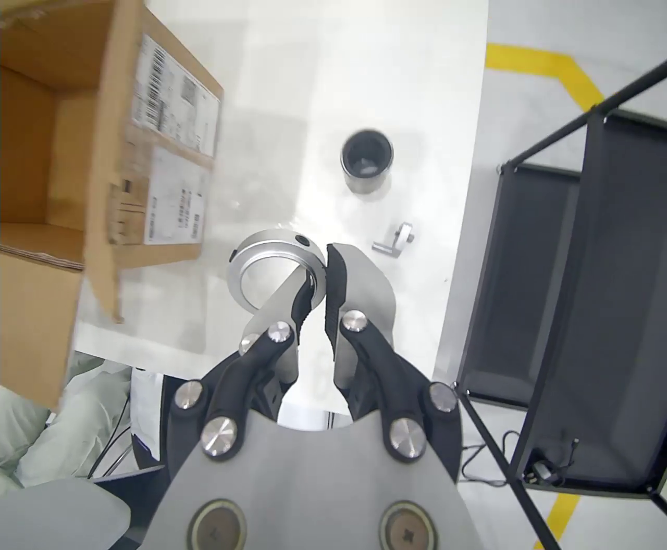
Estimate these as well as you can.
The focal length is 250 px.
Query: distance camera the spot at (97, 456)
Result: 59.2 cm
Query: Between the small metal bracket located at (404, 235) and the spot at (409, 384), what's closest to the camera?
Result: The spot at (409, 384)
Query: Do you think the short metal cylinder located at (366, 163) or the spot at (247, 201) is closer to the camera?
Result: The short metal cylinder located at (366, 163)
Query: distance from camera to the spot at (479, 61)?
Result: 27.4 cm
